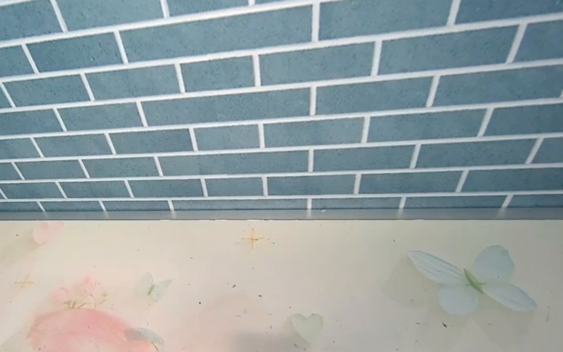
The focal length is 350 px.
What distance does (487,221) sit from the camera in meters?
0.51

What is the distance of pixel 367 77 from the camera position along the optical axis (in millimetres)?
426

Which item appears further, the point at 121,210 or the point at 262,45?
the point at 121,210

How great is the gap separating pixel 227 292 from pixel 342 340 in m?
0.14

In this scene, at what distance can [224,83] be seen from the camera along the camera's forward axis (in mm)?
422

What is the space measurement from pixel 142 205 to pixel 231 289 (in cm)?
22.4

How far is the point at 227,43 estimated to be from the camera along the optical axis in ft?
1.29

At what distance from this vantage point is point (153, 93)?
42.5 cm

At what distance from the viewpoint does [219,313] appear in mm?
397

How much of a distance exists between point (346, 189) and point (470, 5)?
0.759 feet

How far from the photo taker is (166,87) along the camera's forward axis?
1.380 feet

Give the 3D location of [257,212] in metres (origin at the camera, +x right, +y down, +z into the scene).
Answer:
(-0.039, 0.052, 0.518)

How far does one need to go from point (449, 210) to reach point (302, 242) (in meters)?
0.21

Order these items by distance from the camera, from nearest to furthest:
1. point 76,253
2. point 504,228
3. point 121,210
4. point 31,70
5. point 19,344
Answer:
1. point 19,344
2. point 31,70
3. point 76,253
4. point 504,228
5. point 121,210

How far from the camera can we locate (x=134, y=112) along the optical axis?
44.0 centimetres

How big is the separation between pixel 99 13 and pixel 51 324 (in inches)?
13.96

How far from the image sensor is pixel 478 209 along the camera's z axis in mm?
538

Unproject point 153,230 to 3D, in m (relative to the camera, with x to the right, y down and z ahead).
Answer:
(-0.193, 0.077, 0.490)

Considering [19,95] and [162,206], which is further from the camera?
[162,206]

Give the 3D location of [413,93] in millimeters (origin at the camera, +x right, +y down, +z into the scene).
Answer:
(139, -84, 441)

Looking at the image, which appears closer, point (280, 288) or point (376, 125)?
point (280, 288)

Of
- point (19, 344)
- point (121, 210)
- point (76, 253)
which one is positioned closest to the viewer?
point (19, 344)

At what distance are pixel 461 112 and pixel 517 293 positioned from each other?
19.2 cm
